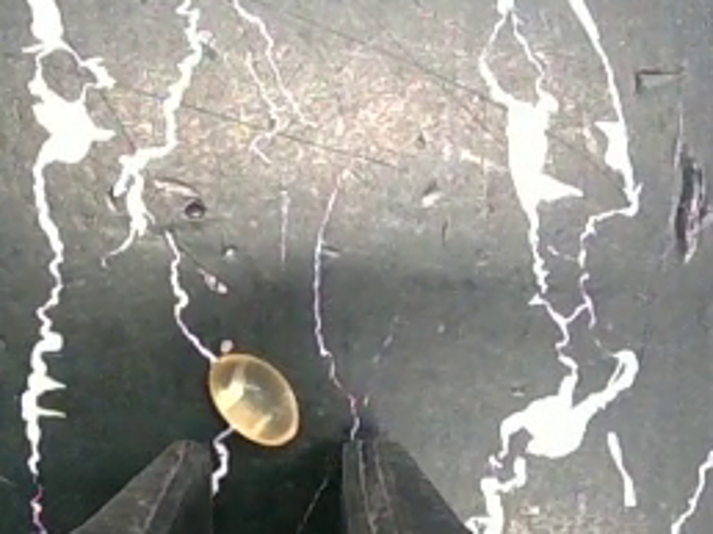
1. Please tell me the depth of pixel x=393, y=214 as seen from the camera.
155 millimetres.
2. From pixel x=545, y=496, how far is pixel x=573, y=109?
56 millimetres.
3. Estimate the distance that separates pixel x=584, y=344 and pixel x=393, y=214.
34 millimetres.
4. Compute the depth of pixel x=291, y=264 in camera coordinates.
153 millimetres.
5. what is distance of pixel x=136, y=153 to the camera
151 millimetres.
